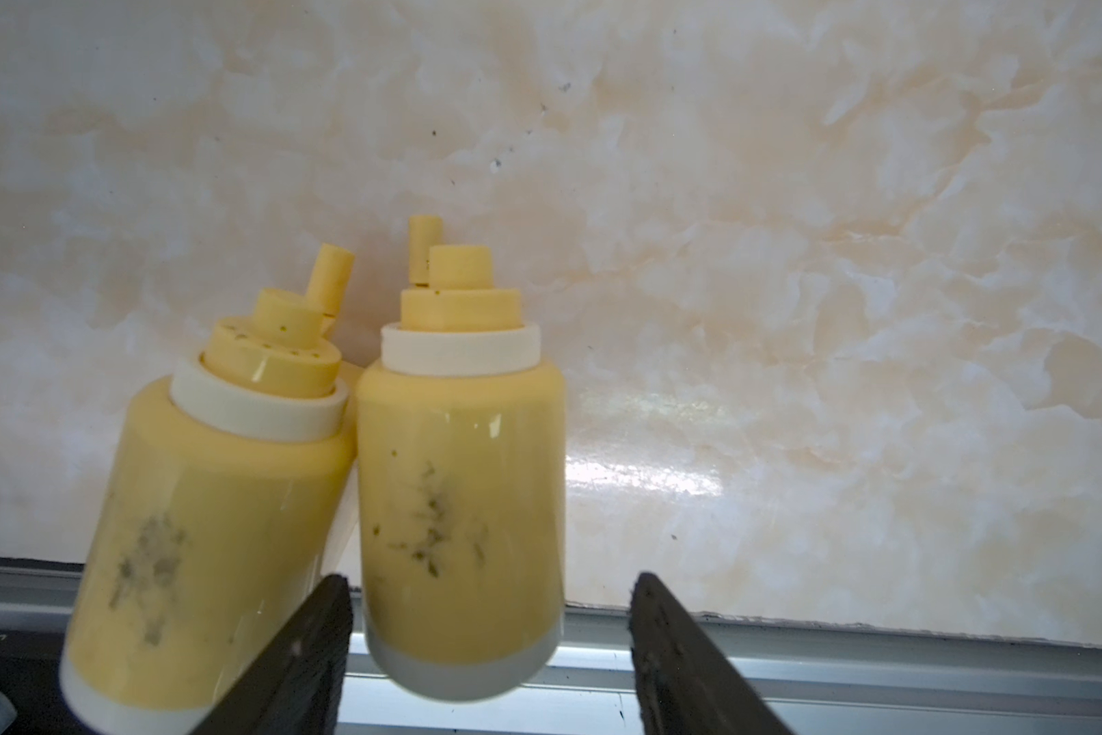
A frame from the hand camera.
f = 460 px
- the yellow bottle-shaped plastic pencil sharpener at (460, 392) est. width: 1.6 inches
